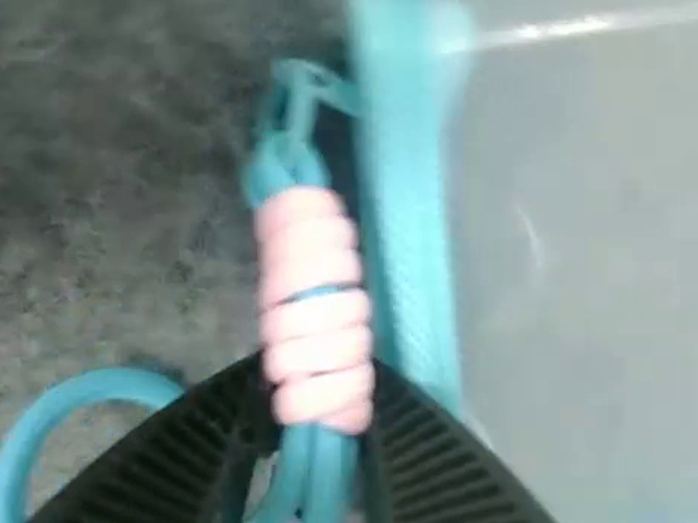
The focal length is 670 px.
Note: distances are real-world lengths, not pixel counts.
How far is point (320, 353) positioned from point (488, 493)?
0.035 metres

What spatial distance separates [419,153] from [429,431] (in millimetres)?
51

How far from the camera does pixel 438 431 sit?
104 mm

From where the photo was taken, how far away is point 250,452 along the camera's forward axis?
108 mm

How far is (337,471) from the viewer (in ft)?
0.372

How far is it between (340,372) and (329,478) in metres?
0.017

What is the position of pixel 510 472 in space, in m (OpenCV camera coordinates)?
(0.022, 0.029, 0.096)

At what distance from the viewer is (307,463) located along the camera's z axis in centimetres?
11.4

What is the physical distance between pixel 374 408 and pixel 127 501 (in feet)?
0.136

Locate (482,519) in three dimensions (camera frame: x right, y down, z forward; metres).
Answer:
(0.017, 0.033, 0.089)

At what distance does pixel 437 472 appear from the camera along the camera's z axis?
0.096 metres

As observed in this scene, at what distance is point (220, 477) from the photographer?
3.71 inches

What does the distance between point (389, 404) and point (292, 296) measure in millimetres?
24

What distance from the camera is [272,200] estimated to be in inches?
4.65

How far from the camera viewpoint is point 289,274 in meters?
0.115

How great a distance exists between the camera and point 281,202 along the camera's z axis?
11.7 centimetres

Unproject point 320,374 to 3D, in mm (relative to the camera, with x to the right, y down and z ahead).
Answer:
(-5, 19, 113)
